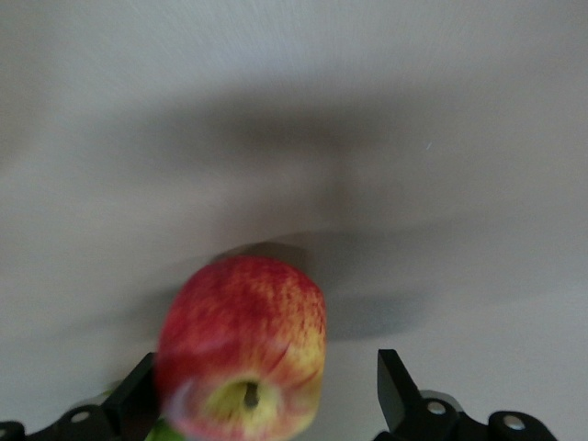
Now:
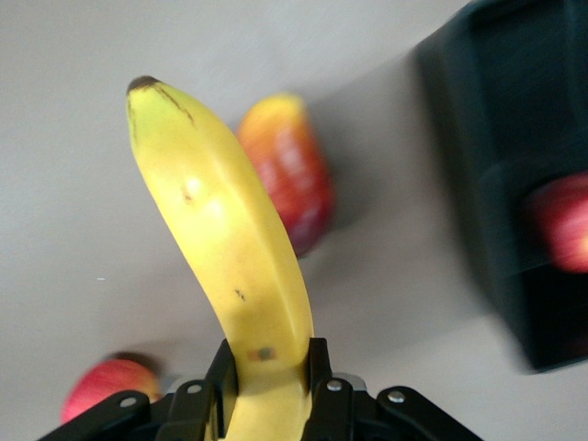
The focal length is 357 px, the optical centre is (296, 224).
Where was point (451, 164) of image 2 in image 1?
out of view
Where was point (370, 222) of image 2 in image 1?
out of view
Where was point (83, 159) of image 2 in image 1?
out of view
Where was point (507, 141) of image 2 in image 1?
out of view
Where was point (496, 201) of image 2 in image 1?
out of view
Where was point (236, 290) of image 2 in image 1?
out of view
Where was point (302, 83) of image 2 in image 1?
out of view
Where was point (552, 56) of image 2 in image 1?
out of view
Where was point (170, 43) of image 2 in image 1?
out of view
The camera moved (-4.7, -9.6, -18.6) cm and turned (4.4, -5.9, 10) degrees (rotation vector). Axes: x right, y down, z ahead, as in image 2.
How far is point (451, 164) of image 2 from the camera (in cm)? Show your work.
Match in image 1: out of view, so can't triangulate
Depth ~ 27.7 cm
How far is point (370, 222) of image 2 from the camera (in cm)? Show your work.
Match in image 1: out of view, so can't triangulate
Depth ~ 30.7 cm
